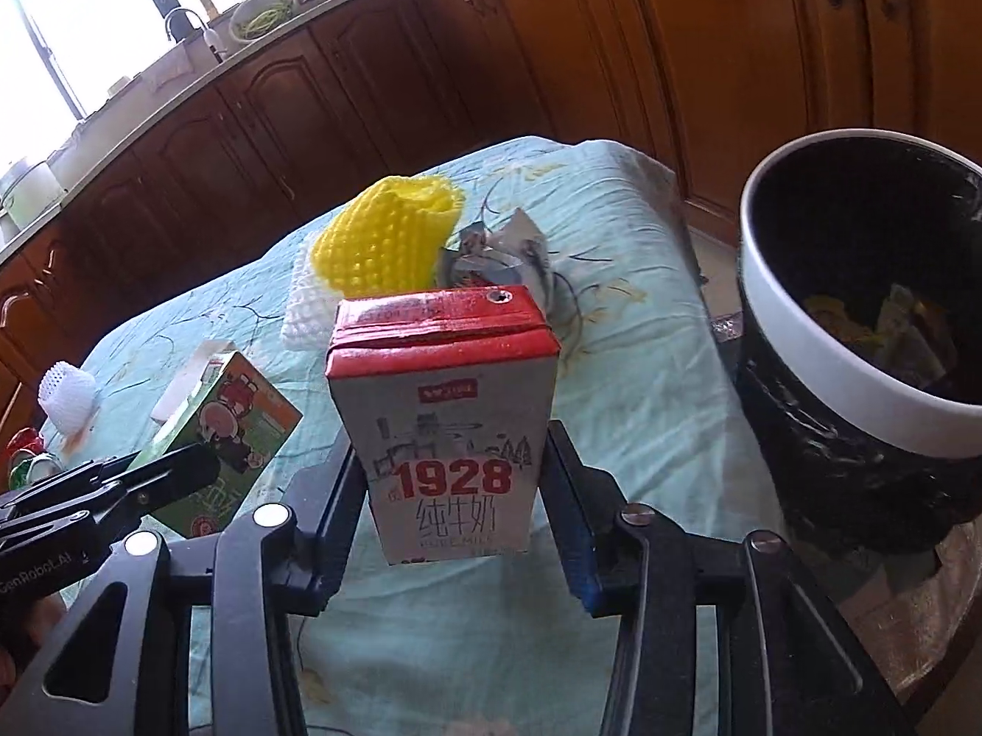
[request] Is the breadth of the red-topped milk carton at <444, 419> smaller than 27 millimeters?
[reply] Nope
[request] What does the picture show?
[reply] A black gripper holds a milk carton above a cloth-covered table scattered with packaging, next to a bin in a kitchen with wooden cabinets.
[request] At what distance from the camera does the red-topped milk carton at <444, 419> appear? Reply in plain English.
[reply] I'd say 98 millimeters.
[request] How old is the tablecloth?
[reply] The photo can't tell me how old the tablecloth is.
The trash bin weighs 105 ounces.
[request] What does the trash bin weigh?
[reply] 105 ounces
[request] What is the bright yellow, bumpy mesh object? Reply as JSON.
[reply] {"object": "foam fruit net"}
